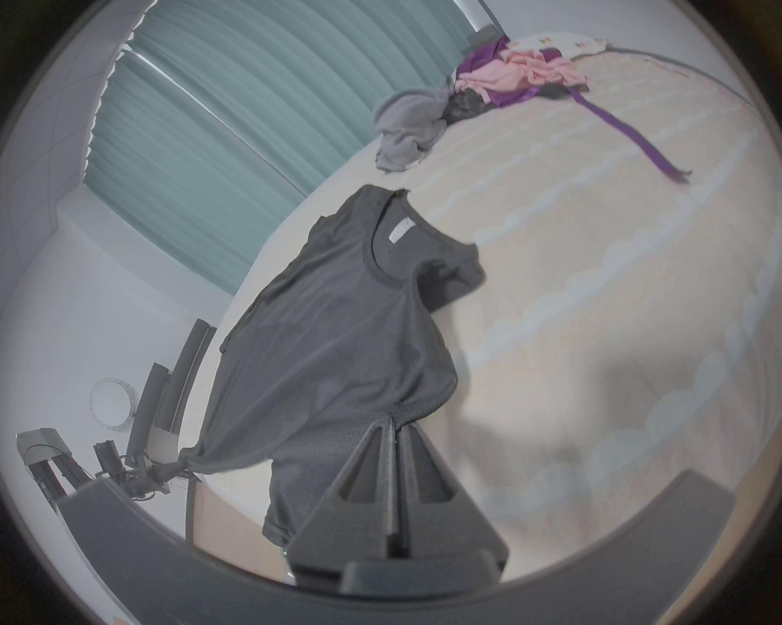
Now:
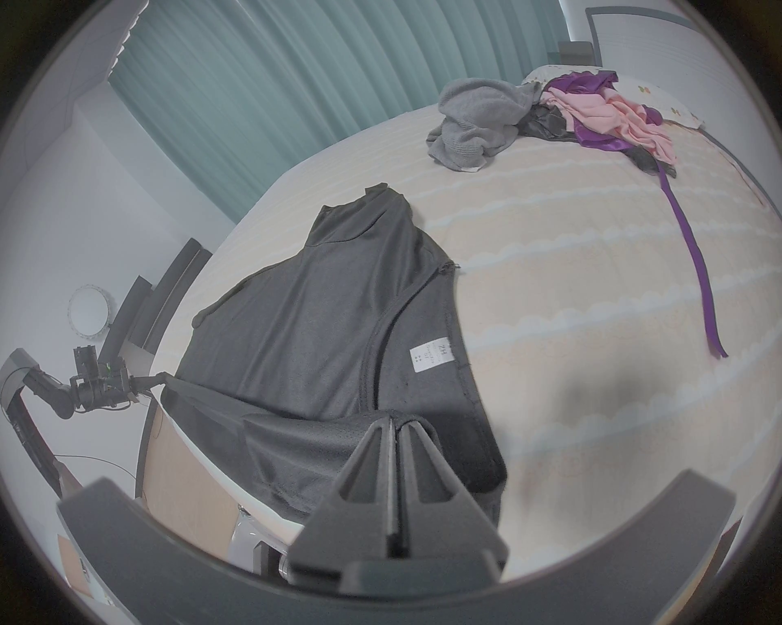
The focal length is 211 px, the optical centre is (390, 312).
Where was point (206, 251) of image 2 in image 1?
[214, 328]
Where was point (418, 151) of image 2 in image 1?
[372, 170]
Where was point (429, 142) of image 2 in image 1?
[376, 159]
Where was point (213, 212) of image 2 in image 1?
[213, 291]
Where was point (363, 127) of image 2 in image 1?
[326, 175]
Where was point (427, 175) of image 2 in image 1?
[381, 183]
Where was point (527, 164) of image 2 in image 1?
[457, 141]
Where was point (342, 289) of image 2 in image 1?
[327, 285]
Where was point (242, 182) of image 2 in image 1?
[232, 257]
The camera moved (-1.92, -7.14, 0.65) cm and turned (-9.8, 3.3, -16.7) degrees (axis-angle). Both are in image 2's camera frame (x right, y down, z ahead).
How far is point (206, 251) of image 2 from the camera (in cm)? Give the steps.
Match in image 1: (214, 328)
Lens distortion: too large to triangulate
Depth by eye: about 188.1 cm
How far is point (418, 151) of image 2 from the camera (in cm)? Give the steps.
Match in image 1: (372, 170)
Lens distortion: too large to triangulate
Depth by eye: about 39.6 cm
